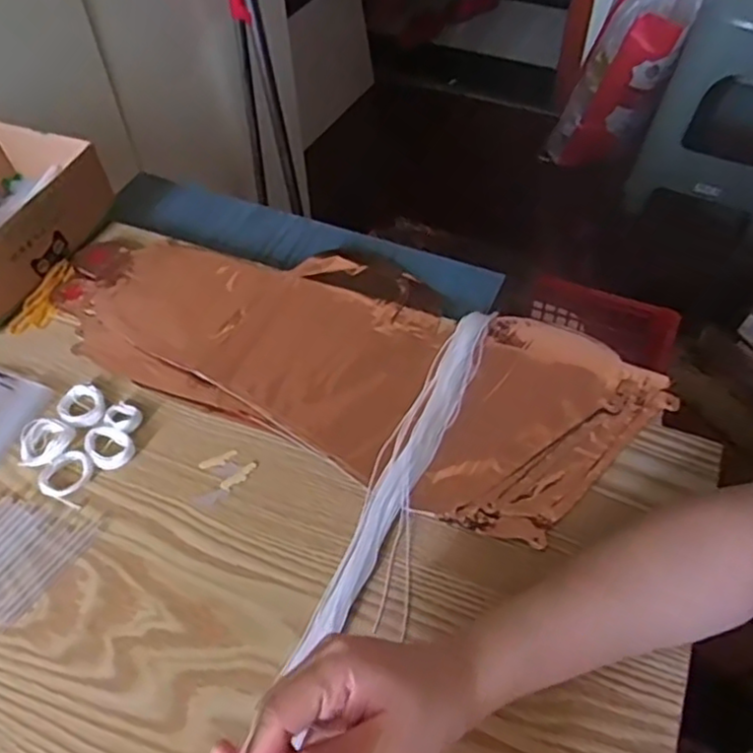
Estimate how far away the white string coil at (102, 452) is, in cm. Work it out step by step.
Edge pixels: (83, 448), (135, 448)
Actual size ≈ 3.6 cm
Size in the image = 135 - 83 = 52 px
Focal length ≈ 690 px
Distance from the camera = focal length · actual size / size in the image = 690 · 3.6 / 52 = 47.8 cm
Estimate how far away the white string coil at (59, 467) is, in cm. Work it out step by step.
Edge pixels: (77, 450), (57, 500)
Actual size ≈ 3.7 cm
Size in the image = √((77 - 57)² + (500 - 450)²) = 54 px
Distance from the camera = focal length · actual size / size in the image = 690 · 3.7 / 54 = 47.3 cm
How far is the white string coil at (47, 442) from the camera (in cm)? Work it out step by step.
Edge pixels: (20, 436), (75, 436)
Actual size ≈ 3.9 cm
Size in the image = 75 - 20 = 55 px
Distance from the camera = focal length · actual size / size in the image = 690 · 3.9 / 55 = 48.9 cm
